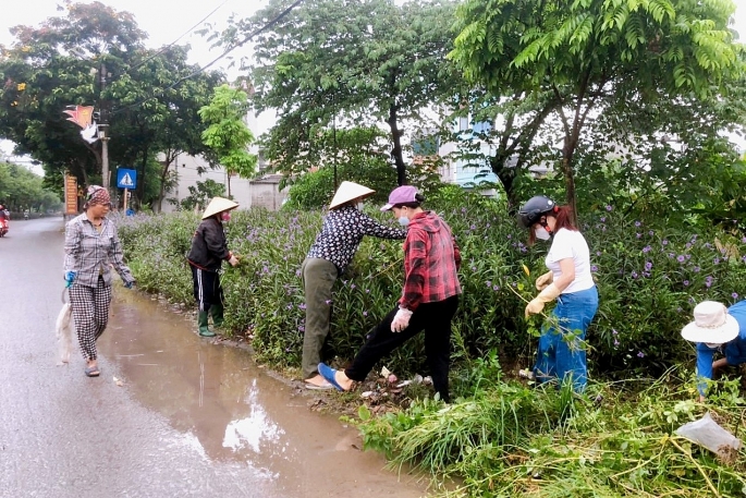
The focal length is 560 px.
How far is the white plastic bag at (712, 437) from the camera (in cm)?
251.2
